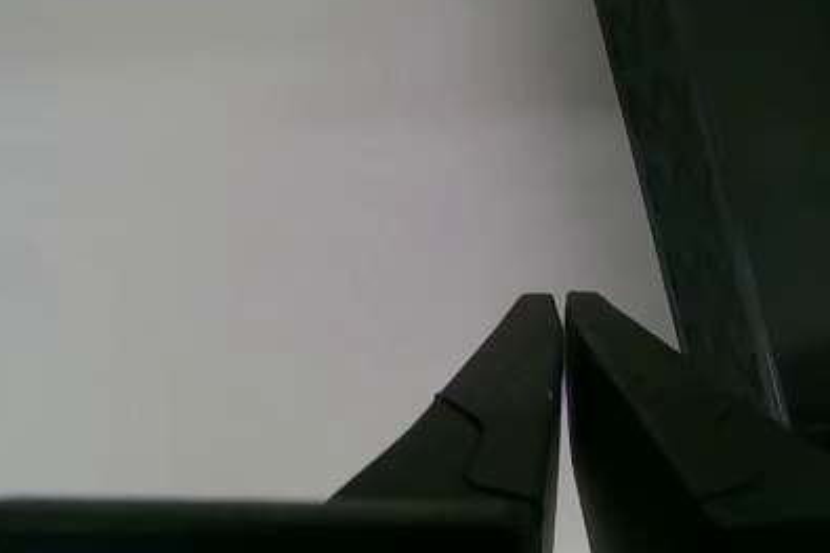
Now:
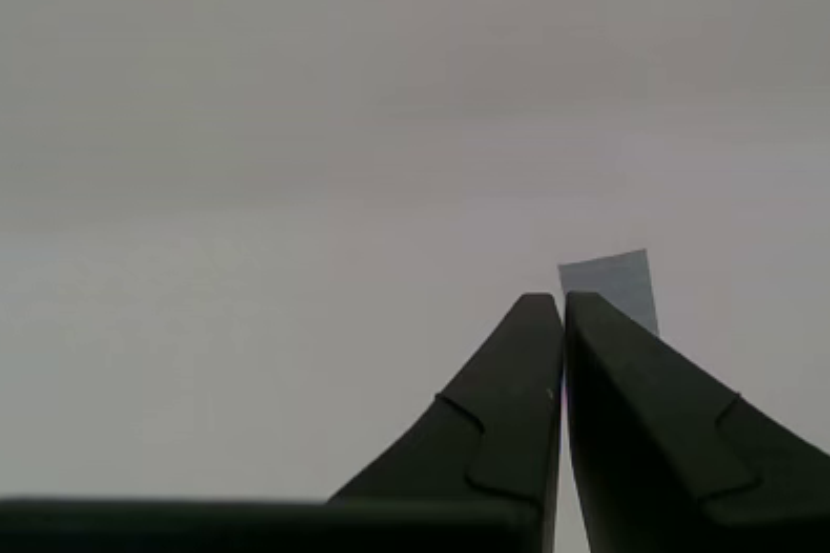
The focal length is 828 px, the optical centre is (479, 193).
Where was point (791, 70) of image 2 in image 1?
out of view
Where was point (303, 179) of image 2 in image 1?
out of view
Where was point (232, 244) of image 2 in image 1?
out of view
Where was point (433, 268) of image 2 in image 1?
out of view
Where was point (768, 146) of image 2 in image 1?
out of view
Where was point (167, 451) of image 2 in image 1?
out of view
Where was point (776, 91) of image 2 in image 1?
out of view
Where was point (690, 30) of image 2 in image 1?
out of view
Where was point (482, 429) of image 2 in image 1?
on the gripper
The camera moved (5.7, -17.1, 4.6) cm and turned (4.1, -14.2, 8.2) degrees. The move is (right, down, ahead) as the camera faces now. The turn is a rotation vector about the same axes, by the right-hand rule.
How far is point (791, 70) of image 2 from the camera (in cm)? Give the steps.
Same point in image 1: out of view, so can't triangulate
Depth ≈ 21.5 cm
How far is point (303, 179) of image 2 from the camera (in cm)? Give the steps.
Same point in image 1: out of view, so can't triangulate
Depth ≈ 21.5 cm
